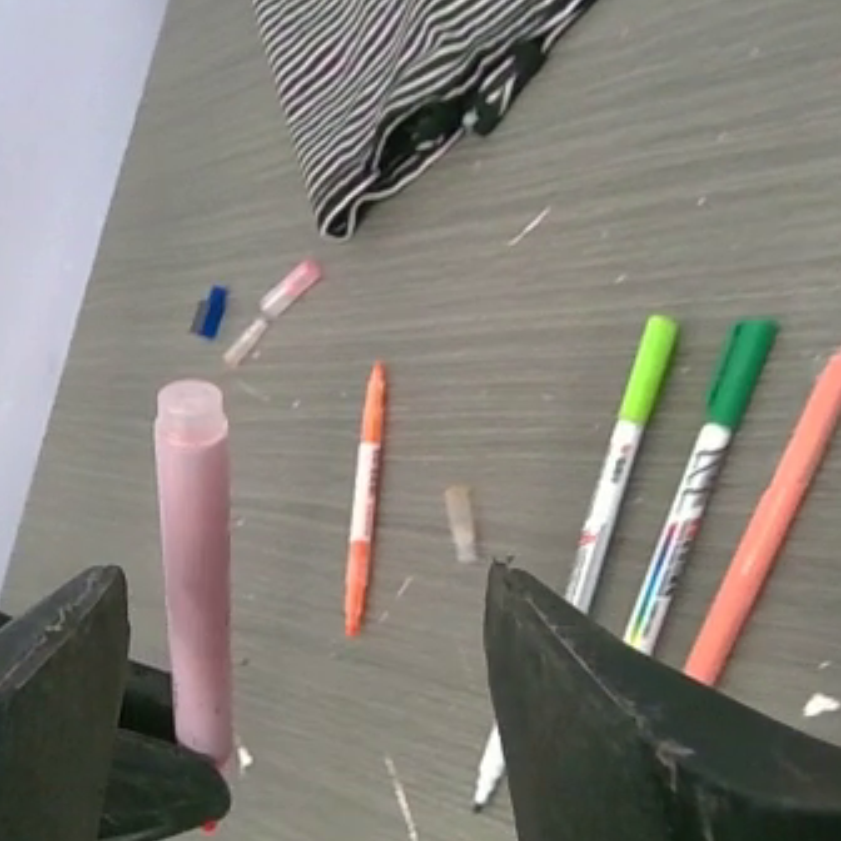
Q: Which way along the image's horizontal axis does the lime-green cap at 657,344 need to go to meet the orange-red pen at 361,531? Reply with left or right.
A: Left
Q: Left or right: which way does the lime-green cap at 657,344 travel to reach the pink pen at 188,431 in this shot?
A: Left
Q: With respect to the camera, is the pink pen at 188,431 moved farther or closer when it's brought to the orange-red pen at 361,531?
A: Farther
